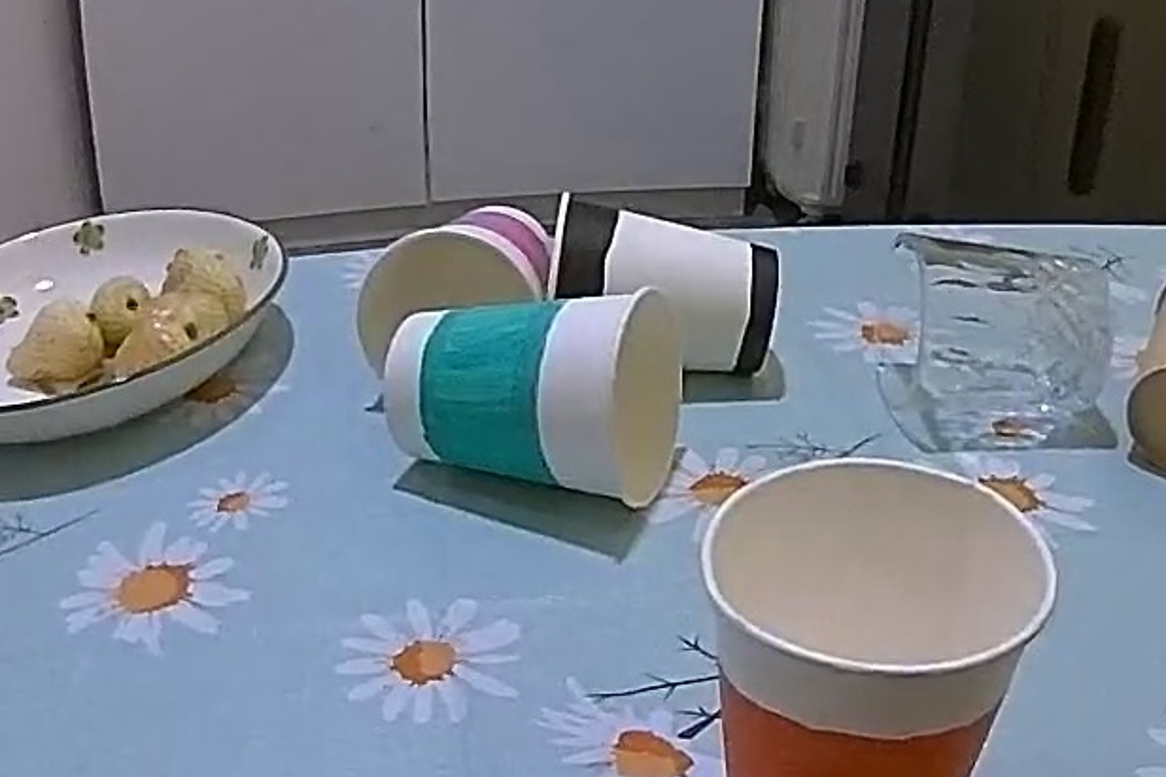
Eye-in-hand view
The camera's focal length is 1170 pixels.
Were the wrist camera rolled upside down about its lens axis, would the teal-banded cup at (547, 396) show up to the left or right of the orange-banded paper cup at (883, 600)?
Right

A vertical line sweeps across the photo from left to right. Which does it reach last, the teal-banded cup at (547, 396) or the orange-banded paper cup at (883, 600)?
The orange-banded paper cup

